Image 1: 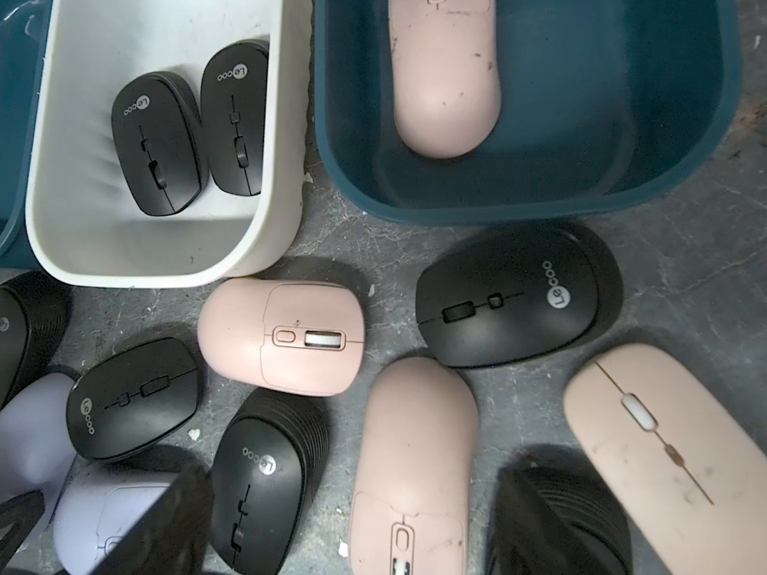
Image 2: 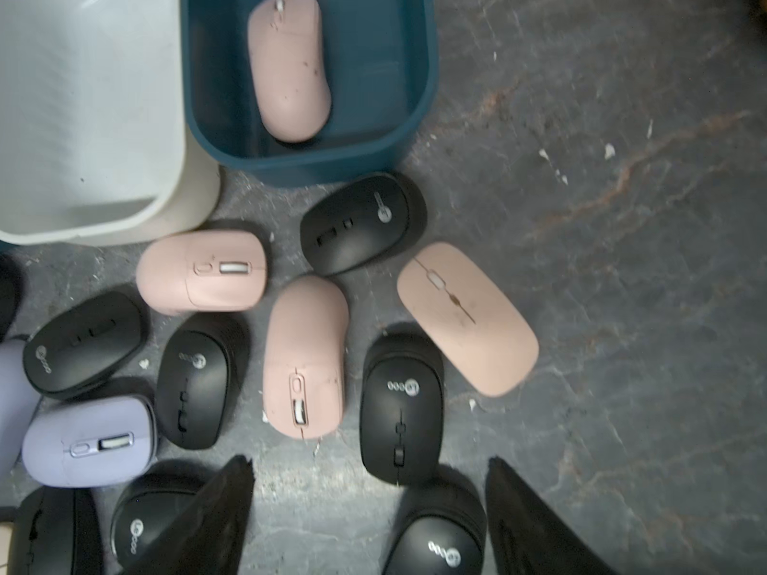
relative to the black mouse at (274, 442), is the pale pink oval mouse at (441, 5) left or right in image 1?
right
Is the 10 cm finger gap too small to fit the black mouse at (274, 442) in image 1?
nope
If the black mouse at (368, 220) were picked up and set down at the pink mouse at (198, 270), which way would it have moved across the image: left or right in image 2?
left
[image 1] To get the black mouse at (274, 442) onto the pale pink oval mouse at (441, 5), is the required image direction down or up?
up
